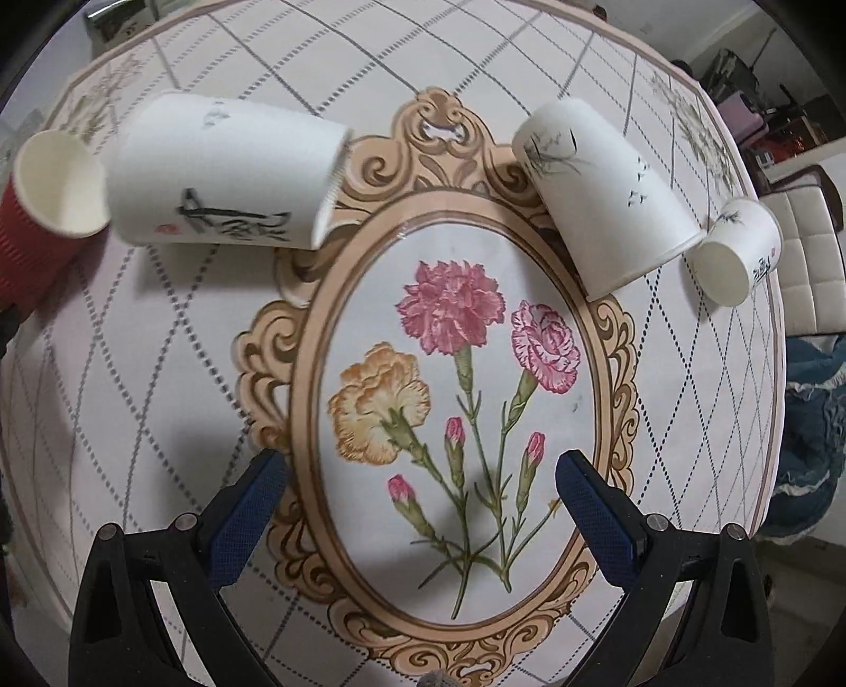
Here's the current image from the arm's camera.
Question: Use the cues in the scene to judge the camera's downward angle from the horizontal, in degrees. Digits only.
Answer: 80

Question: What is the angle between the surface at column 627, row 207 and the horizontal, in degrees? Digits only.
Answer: 42

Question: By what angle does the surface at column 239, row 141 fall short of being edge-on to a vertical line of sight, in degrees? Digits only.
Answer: 74

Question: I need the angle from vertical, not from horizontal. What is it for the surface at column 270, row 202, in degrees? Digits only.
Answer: 44

